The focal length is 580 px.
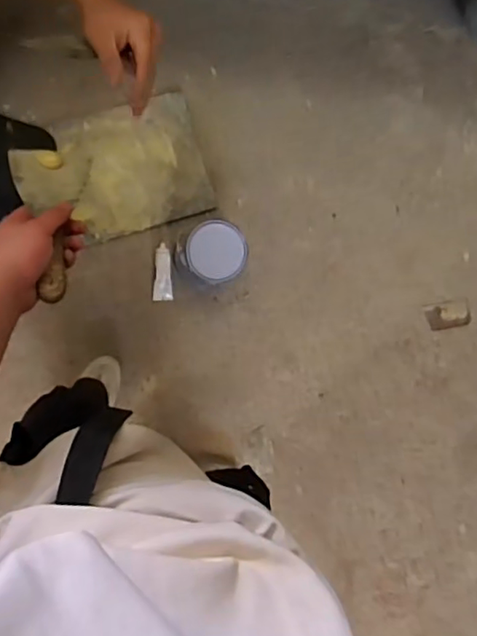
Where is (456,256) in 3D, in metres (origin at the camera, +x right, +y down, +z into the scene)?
(0.617, -0.188, 1.779)

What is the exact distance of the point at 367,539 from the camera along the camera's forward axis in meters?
1.679

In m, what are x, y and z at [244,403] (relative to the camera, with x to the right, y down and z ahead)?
(0.003, 0.225, 1.604)

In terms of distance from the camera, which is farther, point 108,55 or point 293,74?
point 293,74

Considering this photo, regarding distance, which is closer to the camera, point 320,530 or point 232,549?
point 232,549

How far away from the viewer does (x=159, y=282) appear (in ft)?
5.049

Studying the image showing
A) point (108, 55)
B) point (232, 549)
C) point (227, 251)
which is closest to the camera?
point (232, 549)

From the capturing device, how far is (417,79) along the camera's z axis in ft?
6.030

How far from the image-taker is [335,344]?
1.685 meters

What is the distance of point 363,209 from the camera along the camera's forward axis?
1712mm

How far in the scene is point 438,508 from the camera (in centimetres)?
173.5

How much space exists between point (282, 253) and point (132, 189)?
45.2cm

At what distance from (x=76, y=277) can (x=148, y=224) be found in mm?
241

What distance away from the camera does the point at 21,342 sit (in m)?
1.442

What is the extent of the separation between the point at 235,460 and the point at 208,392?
19.3cm

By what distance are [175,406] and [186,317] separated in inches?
9.45

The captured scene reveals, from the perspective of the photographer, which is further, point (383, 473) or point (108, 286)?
point (383, 473)

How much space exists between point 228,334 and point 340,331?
32.7cm

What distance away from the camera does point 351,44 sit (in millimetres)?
1677

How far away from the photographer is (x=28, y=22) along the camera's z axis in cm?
131.2

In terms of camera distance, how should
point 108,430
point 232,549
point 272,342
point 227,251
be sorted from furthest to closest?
point 272,342, point 227,251, point 108,430, point 232,549

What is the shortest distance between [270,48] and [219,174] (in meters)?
0.400

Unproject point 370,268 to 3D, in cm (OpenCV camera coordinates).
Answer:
(36.2, -14.9, 172.2)
